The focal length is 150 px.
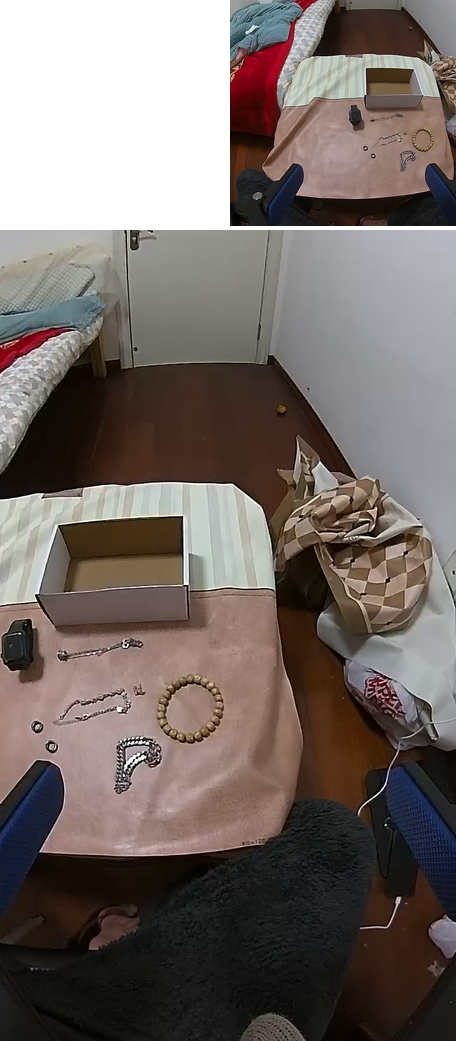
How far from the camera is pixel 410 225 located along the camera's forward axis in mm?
264

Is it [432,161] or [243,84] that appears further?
[243,84]

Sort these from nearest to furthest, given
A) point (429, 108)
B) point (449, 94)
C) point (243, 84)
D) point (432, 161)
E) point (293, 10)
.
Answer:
point (432, 161), point (429, 108), point (243, 84), point (449, 94), point (293, 10)

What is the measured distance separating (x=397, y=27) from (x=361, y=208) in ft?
6.486

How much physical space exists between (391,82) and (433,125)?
220mm

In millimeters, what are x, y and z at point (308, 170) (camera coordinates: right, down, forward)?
(-103, 164, 395)

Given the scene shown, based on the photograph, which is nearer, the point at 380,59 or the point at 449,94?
the point at 380,59

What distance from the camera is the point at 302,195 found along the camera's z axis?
358mm

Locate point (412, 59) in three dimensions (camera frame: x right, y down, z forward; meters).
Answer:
(0.304, -0.248, 0.571)

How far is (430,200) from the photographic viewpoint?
0.300 metres

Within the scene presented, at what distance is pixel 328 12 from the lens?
1121 millimetres

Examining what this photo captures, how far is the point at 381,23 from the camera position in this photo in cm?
166.4

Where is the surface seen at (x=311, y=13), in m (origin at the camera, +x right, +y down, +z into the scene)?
(-0.276, -0.782, 0.943)

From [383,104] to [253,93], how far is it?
53.1cm

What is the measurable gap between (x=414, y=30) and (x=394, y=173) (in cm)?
187.3

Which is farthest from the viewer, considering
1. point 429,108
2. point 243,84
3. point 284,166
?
point 243,84

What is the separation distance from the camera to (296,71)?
613 mm

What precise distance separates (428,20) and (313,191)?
1.866 m

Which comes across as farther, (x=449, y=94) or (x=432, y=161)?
(x=449, y=94)

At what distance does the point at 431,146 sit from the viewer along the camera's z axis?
0.375m

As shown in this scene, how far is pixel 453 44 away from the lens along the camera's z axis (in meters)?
0.886

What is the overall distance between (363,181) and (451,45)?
1.308m

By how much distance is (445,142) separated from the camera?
375 millimetres
